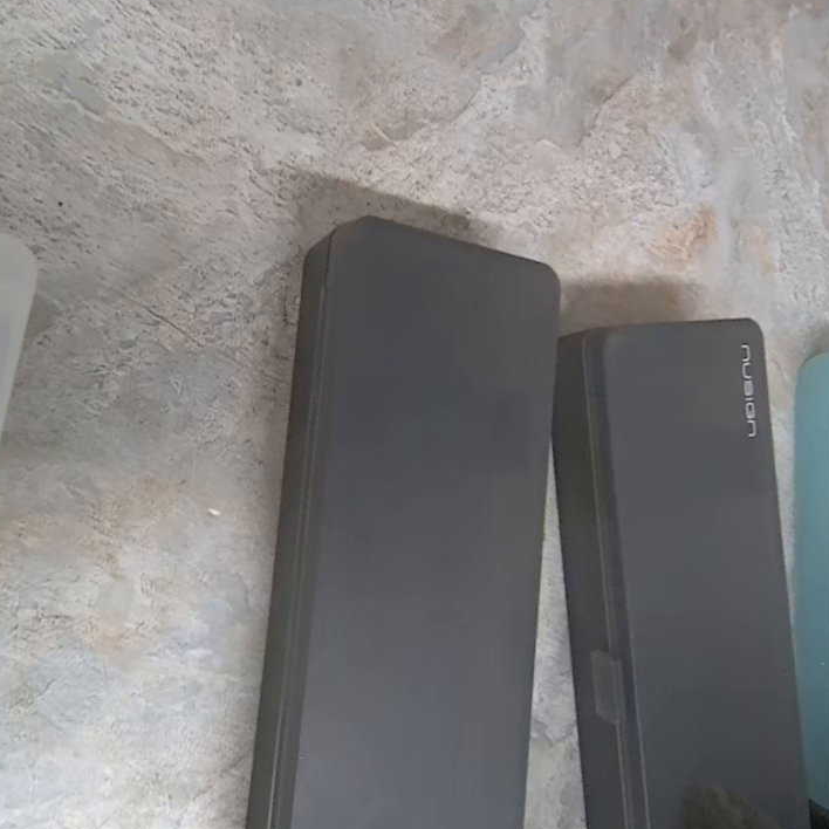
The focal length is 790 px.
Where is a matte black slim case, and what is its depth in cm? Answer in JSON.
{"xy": [397, 677], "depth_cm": 18.8}
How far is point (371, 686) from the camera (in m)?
0.185
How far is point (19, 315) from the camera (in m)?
0.158
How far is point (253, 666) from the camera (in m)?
0.199
